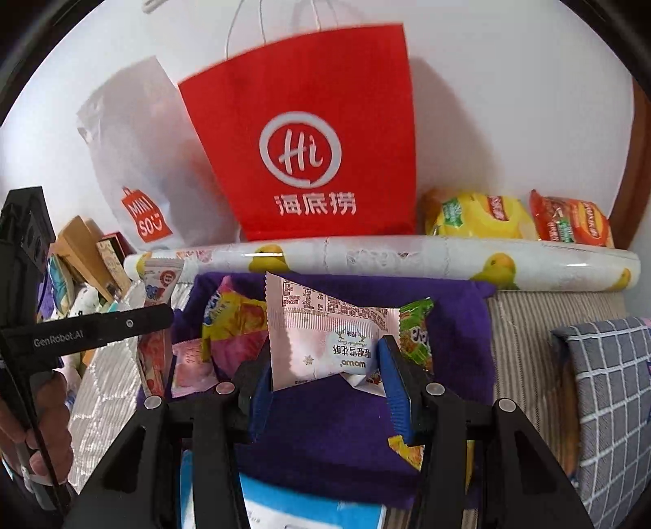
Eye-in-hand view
Query: the point at (359, 133) further than 400 mm from cam
(yes/no)
Result: No
Query: Along the viewing direction, how far away is the point at (263, 361)? (Unit: mm) A rough figure will do.
Result: 93 mm
Query: is the point at (329, 438) closer than 250 mm to the camera
(yes/no)
Result: Yes
Query: What's the range from the camera to the point at (314, 249)? (Unit: mm) A rough figure will do.
Result: 258 mm
Query: What distance separates the point at (142, 345) from the camera? (Unit: mm) A rough figure will do.
Result: 136 mm
Query: Estimate the distance from the camera to the point at (433, 324). (Unit: mm) A rough figure will do.
Result: 233 mm
Query: What distance is the point at (230, 97) from the camera at? (Unit: mm) A rough figure will do.
Result: 182 mm
Query: What's the 3D distance the point at (433, 324) to the point at (329, 438)? (Unit: mm) A rough figure will do.
Result: 147 mm
